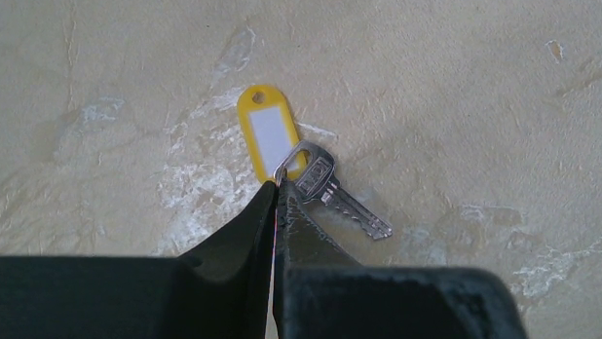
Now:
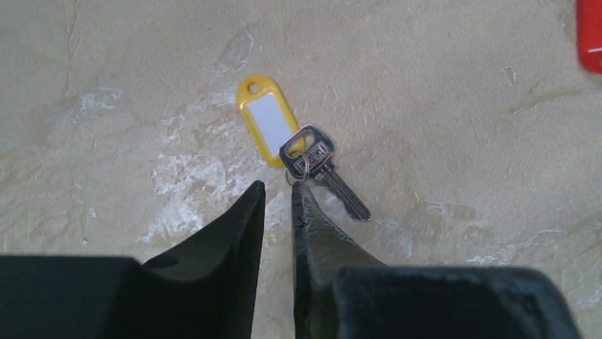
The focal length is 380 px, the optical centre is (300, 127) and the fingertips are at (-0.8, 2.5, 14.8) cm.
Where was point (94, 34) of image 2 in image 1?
[91, 42]
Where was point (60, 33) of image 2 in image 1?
[59, 44]
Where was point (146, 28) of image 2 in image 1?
[143, 31]
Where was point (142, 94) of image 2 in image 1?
[143, 102]
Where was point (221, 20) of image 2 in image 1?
[219, 16]
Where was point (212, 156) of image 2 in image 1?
[218, 164]
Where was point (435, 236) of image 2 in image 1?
[473, 245]
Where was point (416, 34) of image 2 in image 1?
[438, 11]
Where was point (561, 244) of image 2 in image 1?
out of view
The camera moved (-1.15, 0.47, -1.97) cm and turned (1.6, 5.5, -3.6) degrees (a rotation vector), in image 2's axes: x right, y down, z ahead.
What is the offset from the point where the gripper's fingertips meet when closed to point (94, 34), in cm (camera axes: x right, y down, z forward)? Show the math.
Same point in image 1: (91, 42)
Lens distortion: small
Corrected for the turn = (91, 42) rotated by (-1.6, -5.5, 3.6) degrees = (48, 34)
Shift in x = 48 - 94 = -46 px
Pixels from centre = 48 - 300 = -252 px
Depth = (focal length × move right - pixels from centre × move ahead) / shift = (380 × (-1.15) - (-252) × (-1.97)) / (-46) = (-437 - 496.44) / (-46) = -933.44 / (-46) = 20.3 cm
Right of the camera = (x - centre x) × depth / focal length = (94 - 300) × 20.3 / 380 = -11.0 cm
Down from the camera = (y - centre y) × depth / focal length = (34 - 127) × 20.3 / 380 = -5.0 cm
From the fingertips = (right, down, depth) - fingertips = (-11.0, -5.0, 20.3) - (-0.8, 2.5, 14.8) = (-10.2, -7.5, 5.5) cm
If I closed now, would that point be between the fingertips? no
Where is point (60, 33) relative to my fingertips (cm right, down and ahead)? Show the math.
Same point in image 1: (59, 44)
Lens distortion: small
Corrected for the turn = (59, 44) rotated by (-1.6, -5.5, 3.6) degrees = (12, 33)
Shift in x = 12 - 60 = -48 px
Pixels from centre = 12 - 300 = -288 px
Depth = (focal length × move right - pixels from centre × move ahead) / shift = (380 × (-1.15) - (-288) × (-1.97)) / (-48) = (-437 - 567.36) / (-48) = -1004.36 / (-48) = 20.9 cm
Right of the camera ≈ -13.4 cm
Down from the camera ≈ -5.2 cm
From the fingertips = (right, down, depth) - fingertips = (-13.4, -5.2, 20.9) - (-0.8, 2.5, 14.8) = (-12.6, -7.7, 6.1) cm
If I closed now, would that point be between the fingertips? no
